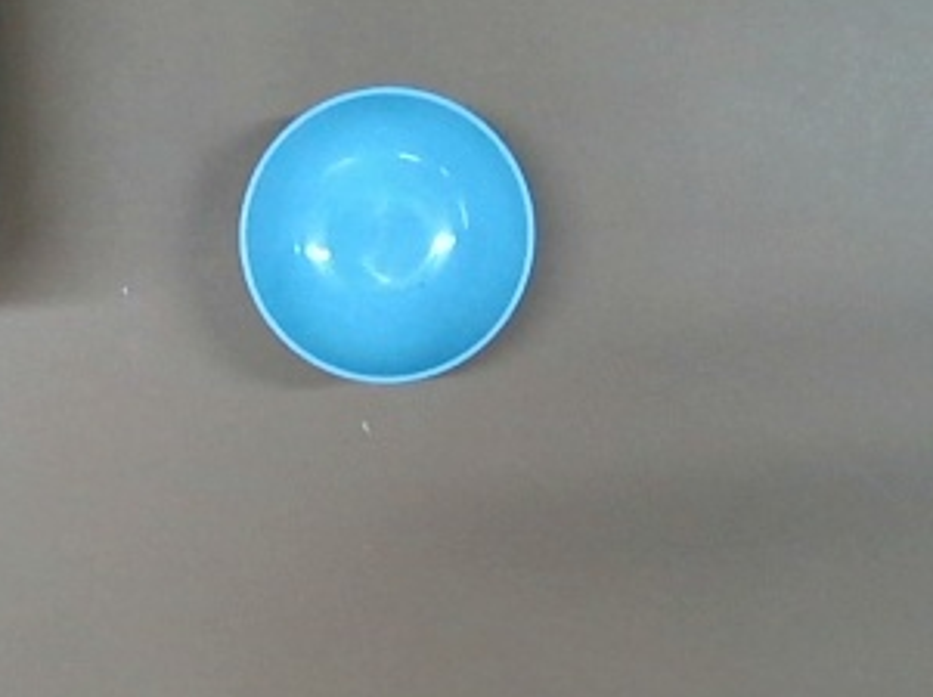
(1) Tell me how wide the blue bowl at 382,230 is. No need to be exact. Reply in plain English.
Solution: Something like 0.14m.
